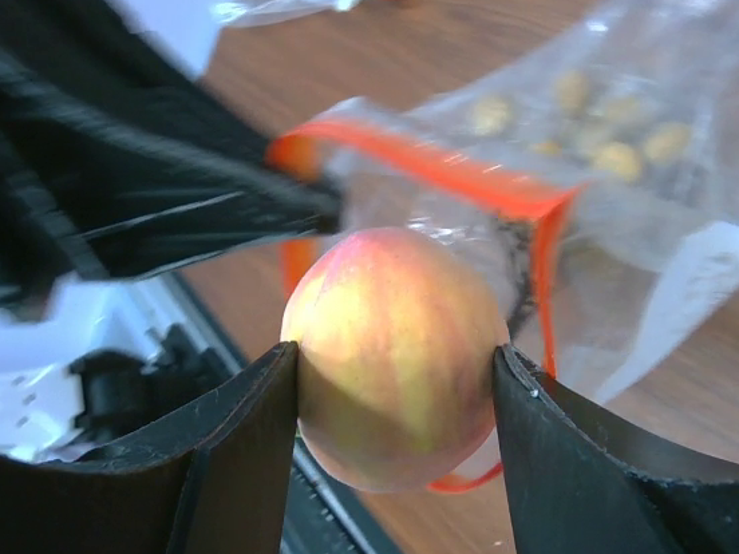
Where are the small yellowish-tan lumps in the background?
They are inside a clear plastic bag.
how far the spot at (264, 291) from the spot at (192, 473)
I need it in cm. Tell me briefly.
roughly 48.8 centimetres
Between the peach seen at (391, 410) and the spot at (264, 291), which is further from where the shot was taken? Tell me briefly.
The spot at (264, 291), by depth.
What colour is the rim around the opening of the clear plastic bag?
The rim of the bag is bright orange-red.
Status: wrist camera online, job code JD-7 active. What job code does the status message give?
JD-7
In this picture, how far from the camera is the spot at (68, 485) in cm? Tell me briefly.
Around 4.6 centimetres.
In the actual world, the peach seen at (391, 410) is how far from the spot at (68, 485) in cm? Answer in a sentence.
I get 8.9 centimetres.
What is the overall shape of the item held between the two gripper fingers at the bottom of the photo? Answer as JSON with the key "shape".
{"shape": "round"}
